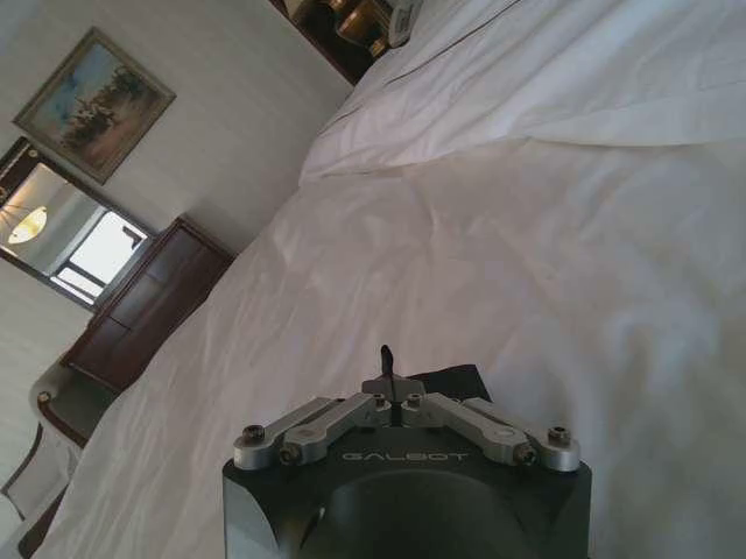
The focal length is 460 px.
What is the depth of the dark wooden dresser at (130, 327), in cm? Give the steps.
Actual span ≈ 109.8 cm
Edge pixels: (89, 376), (206, 237)
Span in pixels = sqrt((206 - 89)^2 + (376 - 237)^2) = 182 px
Depth = focal length * actual span / span in pixels = 460 * 109.8 / 182 = 277.5 cm
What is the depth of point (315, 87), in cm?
327.3
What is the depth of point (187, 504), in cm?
53.2
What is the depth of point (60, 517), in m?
1.02
